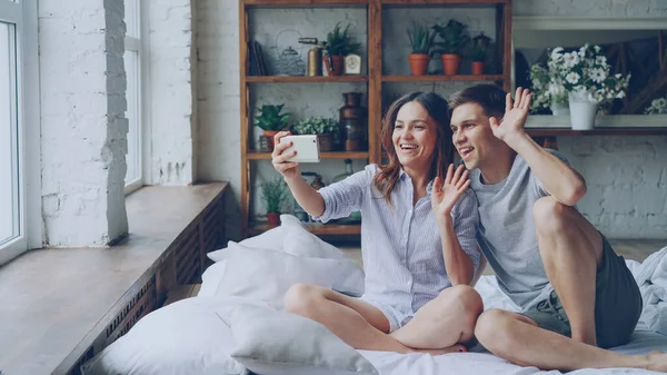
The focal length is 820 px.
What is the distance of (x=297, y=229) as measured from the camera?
351 centimetres

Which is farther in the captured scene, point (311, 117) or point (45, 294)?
point (311, 117)

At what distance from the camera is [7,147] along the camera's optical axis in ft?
9.75

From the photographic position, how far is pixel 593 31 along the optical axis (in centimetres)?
560

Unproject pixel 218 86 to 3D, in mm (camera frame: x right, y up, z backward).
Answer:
(-801, 704, -5723)

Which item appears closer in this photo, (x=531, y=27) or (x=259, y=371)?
(x=259, y=371)

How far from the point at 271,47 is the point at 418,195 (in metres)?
3.30

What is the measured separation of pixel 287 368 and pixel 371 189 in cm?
77

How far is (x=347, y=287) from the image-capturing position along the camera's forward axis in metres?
3.13

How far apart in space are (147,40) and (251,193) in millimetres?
1304

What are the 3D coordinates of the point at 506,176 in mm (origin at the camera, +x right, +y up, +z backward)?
(545, 35, -2590)

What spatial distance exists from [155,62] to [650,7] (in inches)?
133

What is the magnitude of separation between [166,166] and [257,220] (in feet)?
2.66

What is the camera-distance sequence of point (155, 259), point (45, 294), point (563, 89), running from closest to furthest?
point (45, 294) → point (155, 259) → point (563, 89)

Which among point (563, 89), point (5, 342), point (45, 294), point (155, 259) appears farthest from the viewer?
point (563, 89)

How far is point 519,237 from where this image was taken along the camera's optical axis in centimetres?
255

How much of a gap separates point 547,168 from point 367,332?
705 mm

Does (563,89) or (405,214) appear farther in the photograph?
(563,89)

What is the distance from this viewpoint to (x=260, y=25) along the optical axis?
18.7 ft

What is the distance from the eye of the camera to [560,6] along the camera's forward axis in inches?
223

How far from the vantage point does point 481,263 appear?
2727 mm

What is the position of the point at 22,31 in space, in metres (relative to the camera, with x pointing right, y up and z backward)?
(-1.15, 0.58, -3.04)

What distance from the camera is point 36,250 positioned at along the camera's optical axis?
3107 mm
